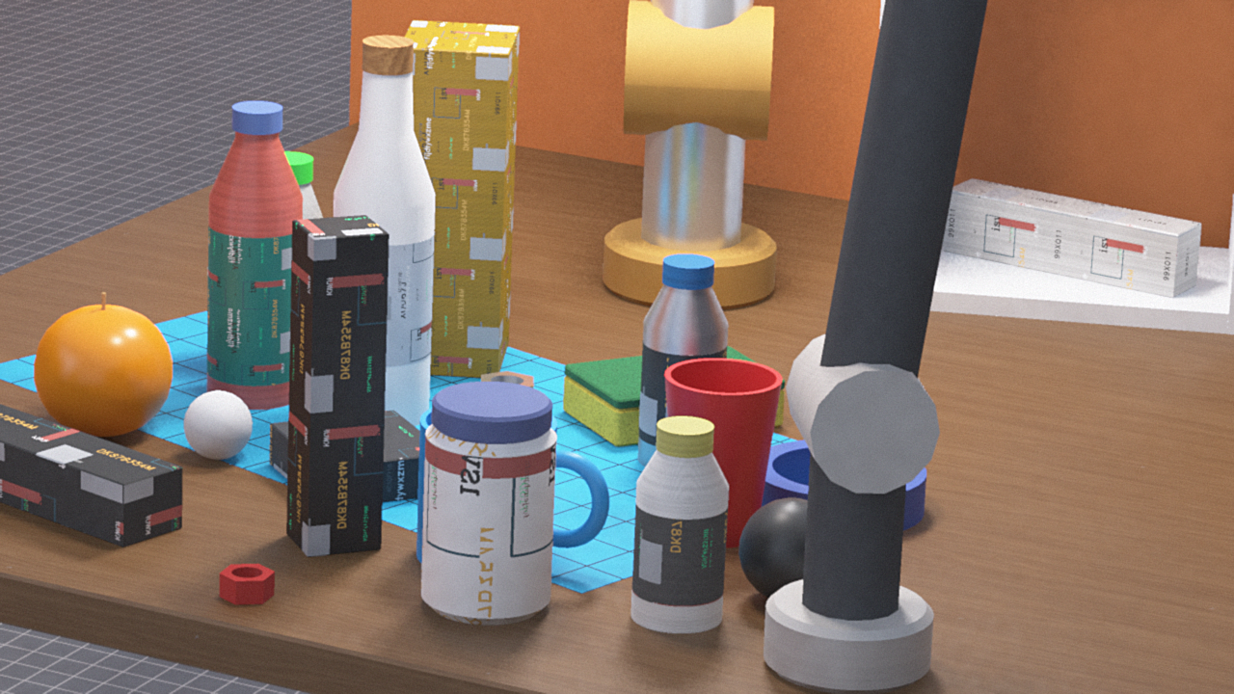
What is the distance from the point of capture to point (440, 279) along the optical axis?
2700 millimetres

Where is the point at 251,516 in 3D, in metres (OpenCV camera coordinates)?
(-0.206, 0.095, 2.465)

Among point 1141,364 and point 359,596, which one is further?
point 1141,364

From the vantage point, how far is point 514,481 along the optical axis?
2.290 meters

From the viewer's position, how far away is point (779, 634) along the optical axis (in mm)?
2254

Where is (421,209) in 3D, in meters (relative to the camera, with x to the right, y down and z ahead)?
(-0.115, -0.081, 2.586)

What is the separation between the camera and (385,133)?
2.575m

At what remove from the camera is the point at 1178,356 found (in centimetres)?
282.2

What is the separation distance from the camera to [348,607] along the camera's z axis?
233.5 centimetres

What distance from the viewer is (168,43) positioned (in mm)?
6220

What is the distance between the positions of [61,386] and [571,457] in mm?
348

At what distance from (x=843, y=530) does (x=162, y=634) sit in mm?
372

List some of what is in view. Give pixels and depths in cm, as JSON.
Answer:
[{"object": "ball", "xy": [218, 425], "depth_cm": 253.0}, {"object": "jar", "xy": [489, 503], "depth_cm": 229.1}]

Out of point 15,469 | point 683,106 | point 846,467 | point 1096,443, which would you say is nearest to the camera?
point 846,467

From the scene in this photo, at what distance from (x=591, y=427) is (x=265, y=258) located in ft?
0.719

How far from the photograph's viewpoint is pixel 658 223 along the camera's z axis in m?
2.886

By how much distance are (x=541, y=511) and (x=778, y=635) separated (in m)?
0.147
